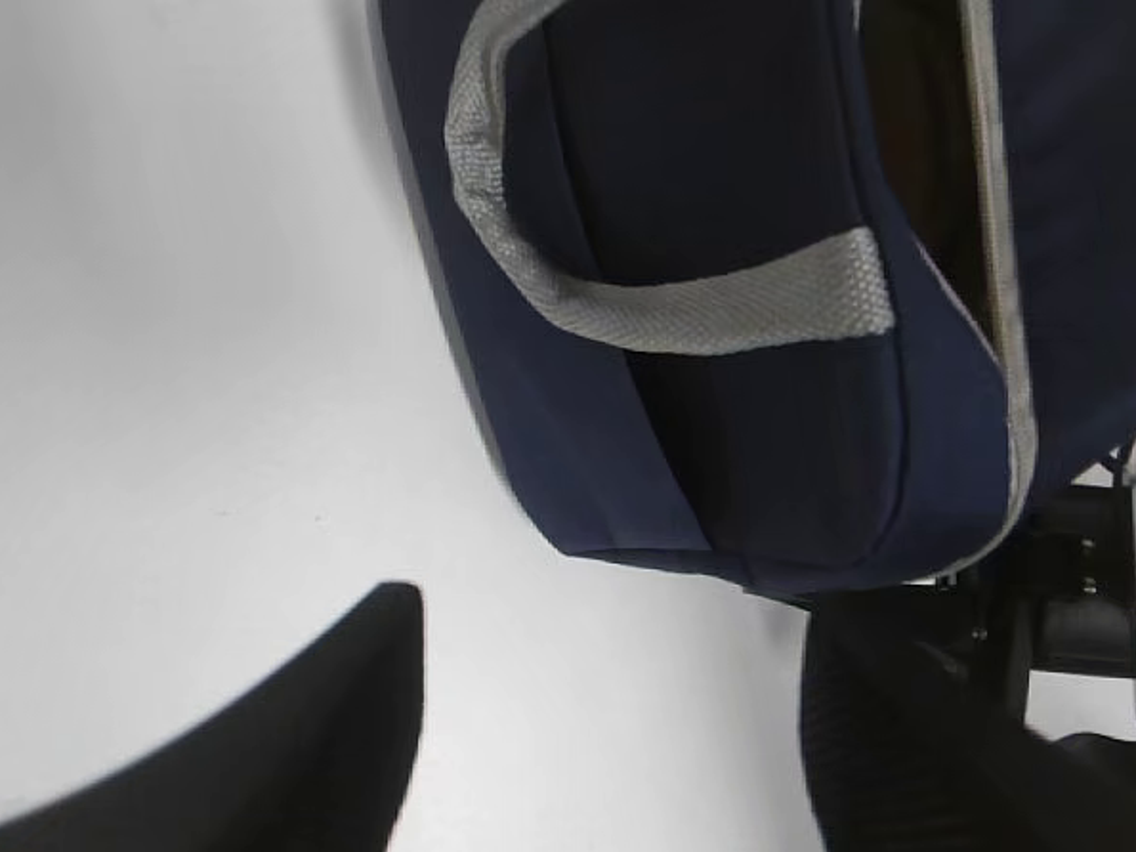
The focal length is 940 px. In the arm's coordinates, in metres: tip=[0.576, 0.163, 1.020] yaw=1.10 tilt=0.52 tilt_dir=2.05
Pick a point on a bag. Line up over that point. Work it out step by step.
Bag: pixel (758, 383)
Where the gripper would land: (402, 539)
Gap right in the picture ≈ 0.052 m
Gap up in the picture ≈ 0.046 m
Picture right, in the arm's axes = (cos(yaw), sin(yaw)) = (cos(1.10), sin(1.10)) = (0.454, 0.891)
Picture up, in the arm's axes = (-sin(yaw), cos(yaw)) = (-0.891, 0.454)
Move = gap right · picture right + gap up · picture up = 0.052 · (0.454, 0.891) + 0.046 · (-0.891, 0.454) = (-0.017, 0.067) m
Goal = tip + move = (0.576, 0.163) + (-0.017, 0.067) = (0.559, 0.230) m
Length of the move = √((-0.017)² + 0.067²) = 0.069 m
Already lined up (within 0.02 m)? 0.069 ≥ 0.02, so no
